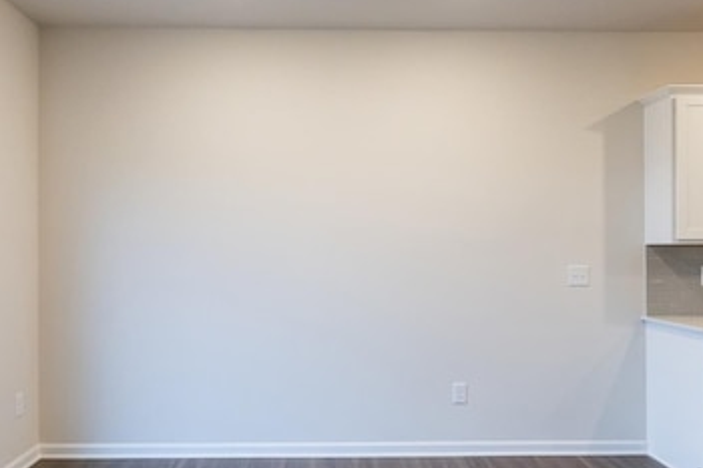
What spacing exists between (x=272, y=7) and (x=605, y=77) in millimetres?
2202

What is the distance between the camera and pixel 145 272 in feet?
11.4

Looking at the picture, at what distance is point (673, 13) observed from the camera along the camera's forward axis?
3391mm

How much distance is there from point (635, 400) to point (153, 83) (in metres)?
3.77

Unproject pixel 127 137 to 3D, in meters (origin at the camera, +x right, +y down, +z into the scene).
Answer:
(-1.45, -0.62, 3.51)

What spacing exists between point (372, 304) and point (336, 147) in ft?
3.44

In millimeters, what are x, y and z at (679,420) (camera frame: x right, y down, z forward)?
(1967, 1127, 3292)

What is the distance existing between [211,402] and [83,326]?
0.97 metres

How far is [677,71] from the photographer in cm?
369

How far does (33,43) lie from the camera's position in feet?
11.3

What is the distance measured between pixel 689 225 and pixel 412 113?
1821 millimetres

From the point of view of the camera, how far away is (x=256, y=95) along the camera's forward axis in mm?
3551

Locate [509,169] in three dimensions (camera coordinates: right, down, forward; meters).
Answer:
(1.03, -0.41, 3.63)

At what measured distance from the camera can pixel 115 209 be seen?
3.49m

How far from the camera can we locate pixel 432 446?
3520mm

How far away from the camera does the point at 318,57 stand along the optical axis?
3578 mm

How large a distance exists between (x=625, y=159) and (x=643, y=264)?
699 mm

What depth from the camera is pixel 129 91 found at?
3.52 m
